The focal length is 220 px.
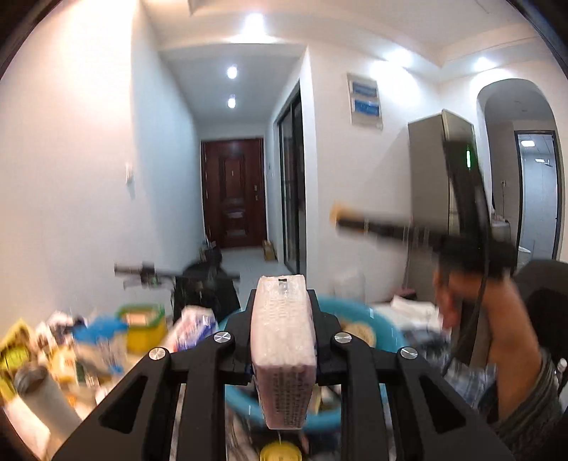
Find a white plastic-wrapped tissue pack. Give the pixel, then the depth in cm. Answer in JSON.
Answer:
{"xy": [283, 348], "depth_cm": 6.6}

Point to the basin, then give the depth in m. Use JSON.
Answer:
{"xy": [391, 333], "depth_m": 0.347}

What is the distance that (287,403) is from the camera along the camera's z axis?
0.070 m

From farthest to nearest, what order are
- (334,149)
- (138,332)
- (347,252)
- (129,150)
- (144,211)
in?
(347,252)
(334,149)
(144,211)
(129,150)
(138,332)

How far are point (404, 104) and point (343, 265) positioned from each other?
5.372ft

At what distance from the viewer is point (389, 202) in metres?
1.679

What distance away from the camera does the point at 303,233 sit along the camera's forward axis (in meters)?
2.532

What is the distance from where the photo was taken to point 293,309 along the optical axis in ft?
0.262

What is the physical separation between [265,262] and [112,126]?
2.958 meters

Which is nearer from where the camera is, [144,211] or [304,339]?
[304,339]

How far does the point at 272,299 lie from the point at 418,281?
80.10 inches

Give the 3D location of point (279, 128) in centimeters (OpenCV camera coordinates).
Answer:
(-5.5, -167.4, 298.4)

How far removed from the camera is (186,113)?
2.434m

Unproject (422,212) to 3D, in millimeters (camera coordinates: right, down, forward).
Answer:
(1202, -232, 1598)

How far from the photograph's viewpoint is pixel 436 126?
125.8 cm

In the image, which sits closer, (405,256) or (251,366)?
(251,366)

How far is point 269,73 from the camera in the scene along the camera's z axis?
1879mm

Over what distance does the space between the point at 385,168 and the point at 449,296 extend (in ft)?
5.769

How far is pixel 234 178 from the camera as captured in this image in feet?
12.883
